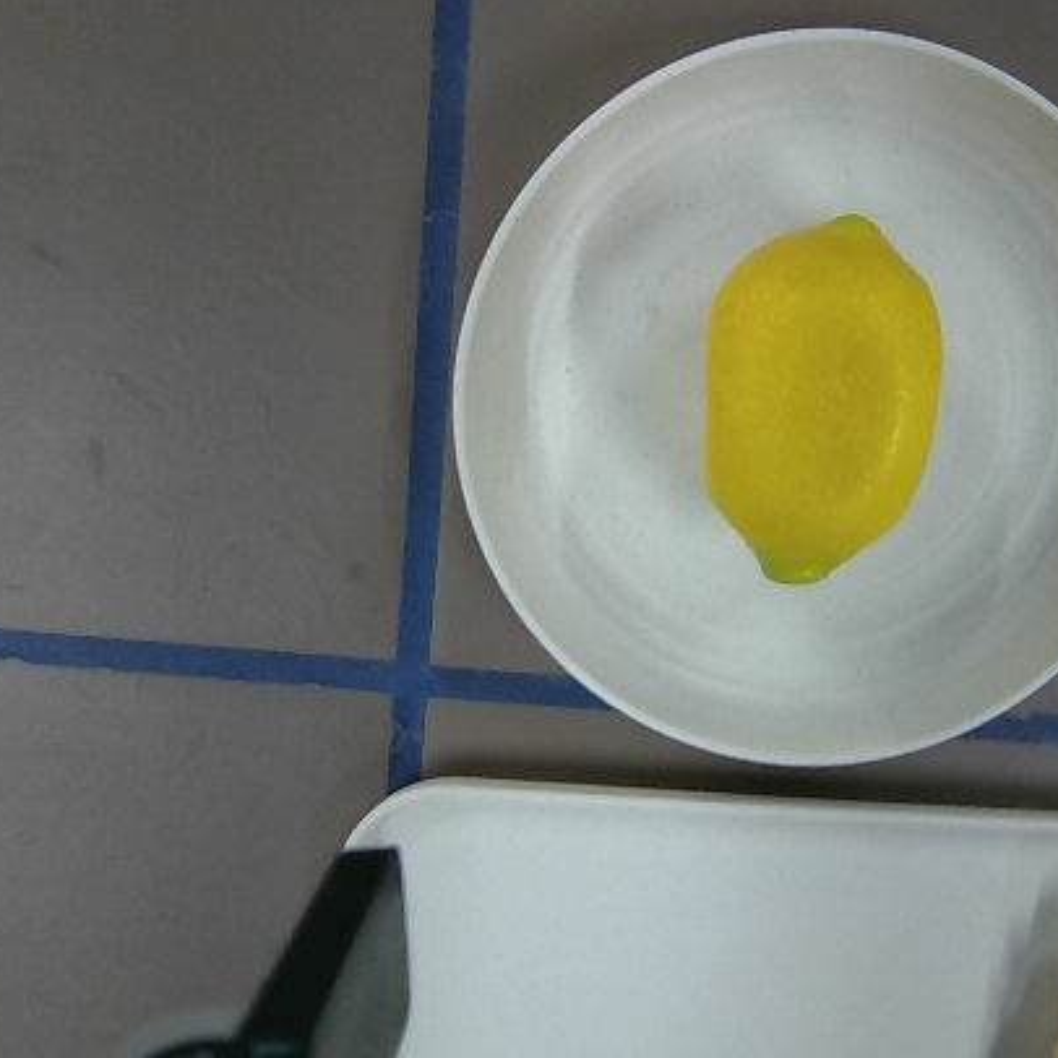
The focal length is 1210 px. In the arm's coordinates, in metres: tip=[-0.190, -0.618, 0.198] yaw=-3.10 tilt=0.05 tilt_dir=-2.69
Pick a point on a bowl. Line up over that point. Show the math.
Bowl: pixel (754, 139)
Spot straight below the gripper: (690, 569)
Error right in the image: about 0.019 m
Error up in the image: about 0.121 m
Image right, in the arm's axes = (cos(yaw), sin(yaw)) = (cos(-3.10), sin(-3.10)) = (-0.999, -0.042)
Image up, in the arm's axes = (-sin(yaw), cos(yaw)) = (0.042, -0.999)
Move = error right * image right + error up * image up = 0.019 * (-0.999, -0.042) + 0.121 * (0.042, -0.999) = (-0.014, -0.122) m
Goal = tip + move = (-0.190, -0.618) + (-0.014, -0.122) = (-0.204, -0.740) m
Length of the move = sqrt((-0.014)^2 + (-0.122)^2) = 0.123 m
Lined up before the move (within 0.02 m)? 0.123 >= 0.02, so no
